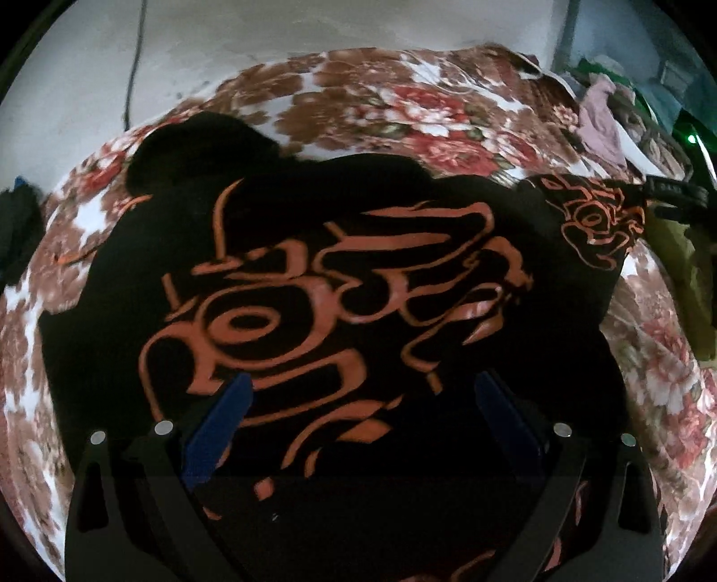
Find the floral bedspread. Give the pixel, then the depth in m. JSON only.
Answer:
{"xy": [403, 99], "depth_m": 0.422}

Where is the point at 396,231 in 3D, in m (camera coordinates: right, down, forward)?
(0.028, -0.054, 0.226)

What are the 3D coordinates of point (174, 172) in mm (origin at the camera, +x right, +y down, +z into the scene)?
(-241, -158, 269)

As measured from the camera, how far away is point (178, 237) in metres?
0.212

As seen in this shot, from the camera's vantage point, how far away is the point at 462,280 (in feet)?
0.683

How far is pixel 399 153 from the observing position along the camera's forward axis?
35.7 cm

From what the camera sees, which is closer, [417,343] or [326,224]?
[417,343]

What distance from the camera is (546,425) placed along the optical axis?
6.7 cm

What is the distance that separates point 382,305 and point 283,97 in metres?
0.451

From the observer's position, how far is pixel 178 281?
0.190 m

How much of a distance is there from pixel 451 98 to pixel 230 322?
1.877 ft

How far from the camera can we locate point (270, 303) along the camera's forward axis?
18.2cm

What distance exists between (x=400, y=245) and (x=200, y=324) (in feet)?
0.538

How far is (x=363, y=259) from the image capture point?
0.213 m

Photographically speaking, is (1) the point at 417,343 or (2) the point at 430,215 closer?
(1) the point at 417,343

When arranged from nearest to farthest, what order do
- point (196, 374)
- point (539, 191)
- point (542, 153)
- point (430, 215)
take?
point (196, 374) < point (430, 215) < point (539, 191) < point (542, 153)

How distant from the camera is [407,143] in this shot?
0.373 m

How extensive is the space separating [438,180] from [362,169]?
0.090 m
